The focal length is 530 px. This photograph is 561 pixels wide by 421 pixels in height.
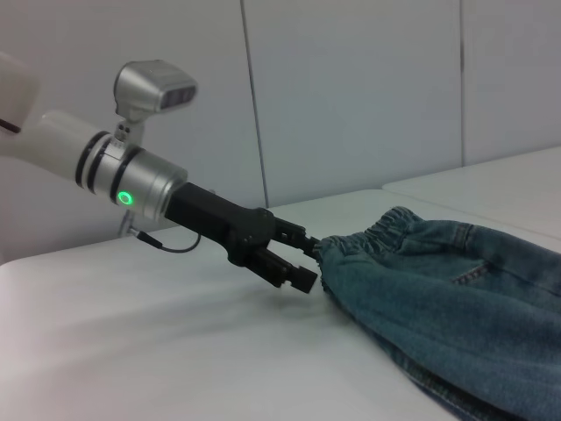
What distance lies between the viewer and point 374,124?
915mm

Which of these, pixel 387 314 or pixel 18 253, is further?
pixel 18 253

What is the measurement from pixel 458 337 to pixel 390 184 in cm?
57.4

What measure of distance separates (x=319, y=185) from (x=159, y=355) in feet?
1.718

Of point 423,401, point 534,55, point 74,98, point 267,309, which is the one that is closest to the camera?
point 423,401

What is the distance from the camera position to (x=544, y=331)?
1.230ft

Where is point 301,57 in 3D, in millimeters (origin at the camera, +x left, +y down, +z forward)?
(-25, -244, 841)

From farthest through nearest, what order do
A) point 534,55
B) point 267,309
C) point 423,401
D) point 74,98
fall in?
point 534,55 > point 74,98 > point 267,309 > point 423,401

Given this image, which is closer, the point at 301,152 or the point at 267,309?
the point at 267,309

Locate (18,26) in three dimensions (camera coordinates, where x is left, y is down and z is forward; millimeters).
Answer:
(350, -242, 702)

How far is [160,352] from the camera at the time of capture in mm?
440

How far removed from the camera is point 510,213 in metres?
0.697

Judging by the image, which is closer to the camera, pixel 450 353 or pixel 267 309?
pixel 450 353

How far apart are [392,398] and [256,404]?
8.9 centimetres

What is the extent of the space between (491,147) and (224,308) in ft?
2.323

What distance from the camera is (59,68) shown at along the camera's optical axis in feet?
2.395

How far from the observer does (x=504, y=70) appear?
97.9cm

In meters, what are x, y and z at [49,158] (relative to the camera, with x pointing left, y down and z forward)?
(0.203, -0.046, 0.458)

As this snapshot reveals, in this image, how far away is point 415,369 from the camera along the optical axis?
1.197 ft

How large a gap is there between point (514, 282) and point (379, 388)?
189 mm

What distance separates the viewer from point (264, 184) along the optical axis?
0.872 m

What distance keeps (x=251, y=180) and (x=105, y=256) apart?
0.261m

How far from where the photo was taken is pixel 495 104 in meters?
0.992
